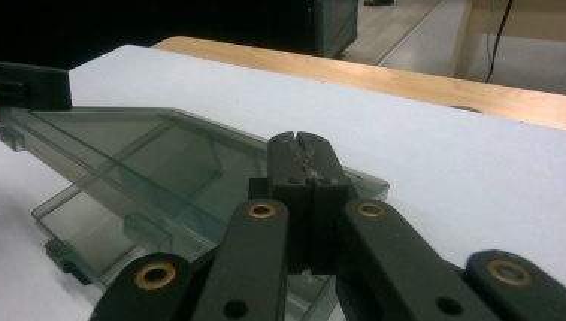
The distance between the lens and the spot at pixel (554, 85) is 158.0 cm.
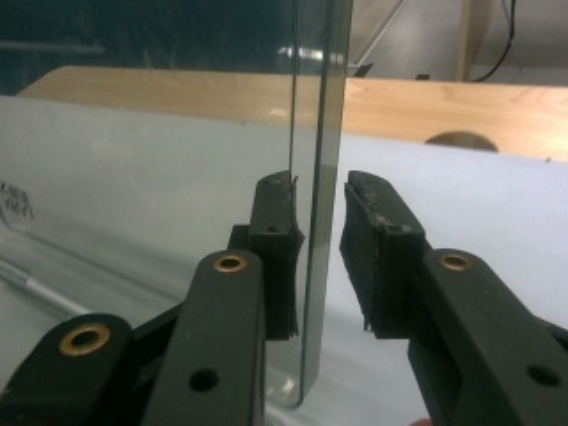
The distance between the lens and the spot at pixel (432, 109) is 28.9 cm.
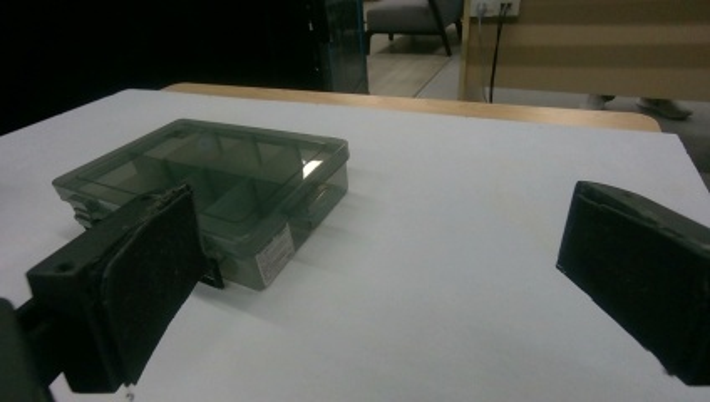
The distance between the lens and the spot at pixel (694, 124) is 176.9 cm.
